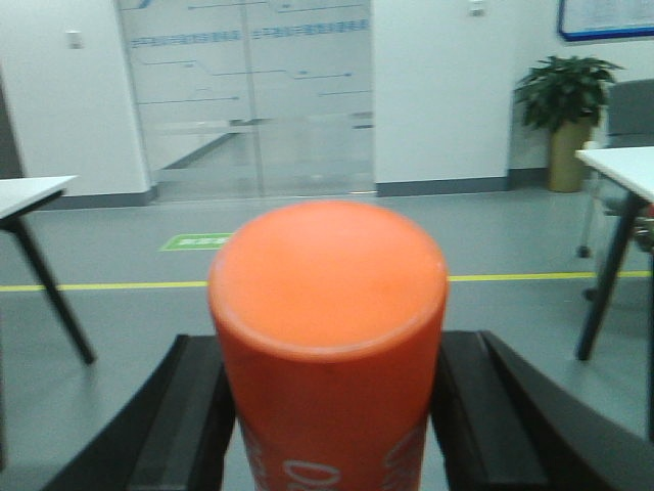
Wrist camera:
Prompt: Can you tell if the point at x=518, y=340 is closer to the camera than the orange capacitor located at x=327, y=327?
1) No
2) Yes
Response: 1

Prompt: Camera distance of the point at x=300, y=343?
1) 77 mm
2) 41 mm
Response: 1

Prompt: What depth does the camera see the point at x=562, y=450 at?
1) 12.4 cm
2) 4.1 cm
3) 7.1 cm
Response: 3

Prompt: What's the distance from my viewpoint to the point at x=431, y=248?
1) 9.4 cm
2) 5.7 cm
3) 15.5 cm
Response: 1

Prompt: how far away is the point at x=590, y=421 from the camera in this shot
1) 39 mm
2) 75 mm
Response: 2

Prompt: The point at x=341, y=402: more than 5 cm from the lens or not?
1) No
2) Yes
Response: 2

